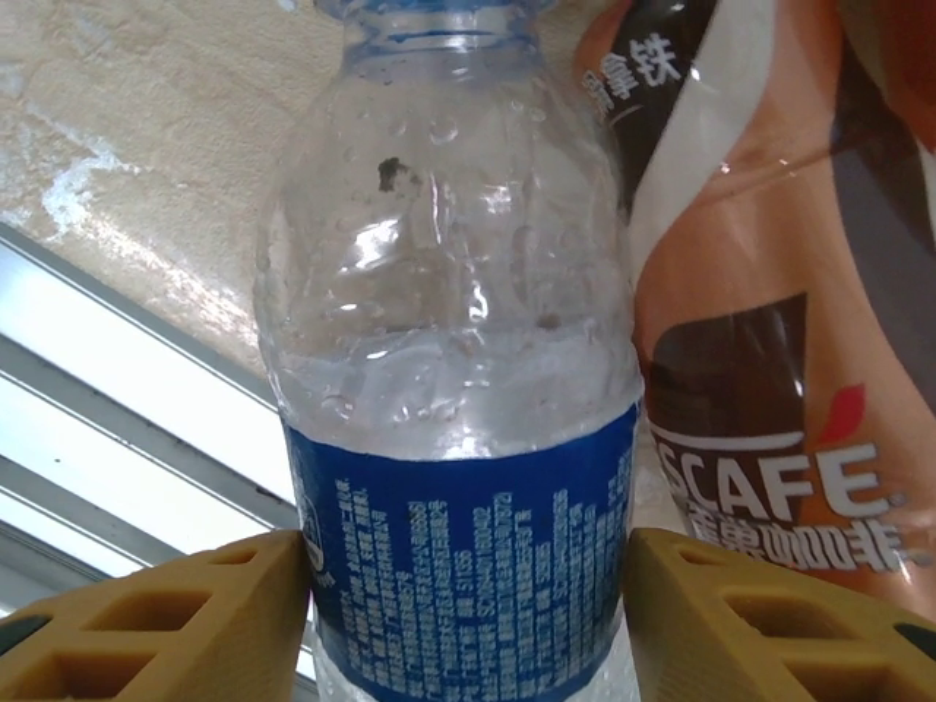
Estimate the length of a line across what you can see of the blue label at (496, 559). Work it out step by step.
Actual size ~ 4.4 cm
Opposite edges: (315, 571), (621, 551)
Size in pixels = sqrt((621 - 315)**2 + (571 - 551)**2) = 307 px
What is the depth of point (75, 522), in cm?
15.0
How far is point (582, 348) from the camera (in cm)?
7.0
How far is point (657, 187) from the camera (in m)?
0.08
